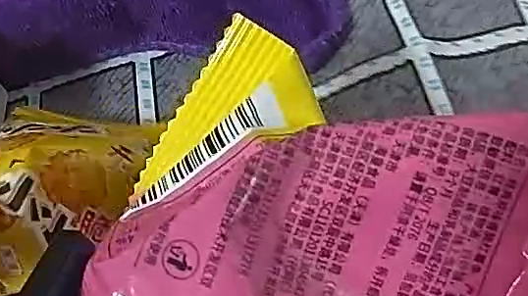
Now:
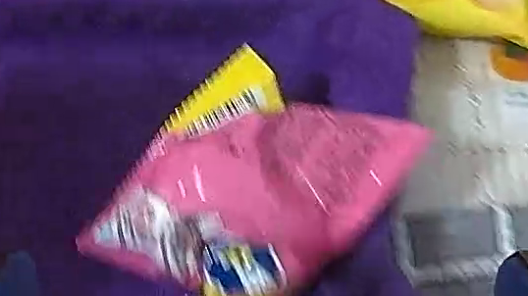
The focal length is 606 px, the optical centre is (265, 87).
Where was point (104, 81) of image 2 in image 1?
out of view
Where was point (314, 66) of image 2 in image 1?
out of view
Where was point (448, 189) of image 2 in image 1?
out of view
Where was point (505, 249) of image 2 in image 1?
out of view
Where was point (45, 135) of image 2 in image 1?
out of view
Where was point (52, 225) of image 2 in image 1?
out of view
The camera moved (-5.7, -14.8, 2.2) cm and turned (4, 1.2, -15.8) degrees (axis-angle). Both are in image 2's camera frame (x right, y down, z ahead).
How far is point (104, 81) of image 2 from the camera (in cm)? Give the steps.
In image 1: out of view, so can't triangulate
Estimated depth ~ 29.8 cm
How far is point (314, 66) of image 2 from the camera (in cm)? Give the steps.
In image 1: out of view, so can't triangulate
Estimated depth ~ 27.7 cm
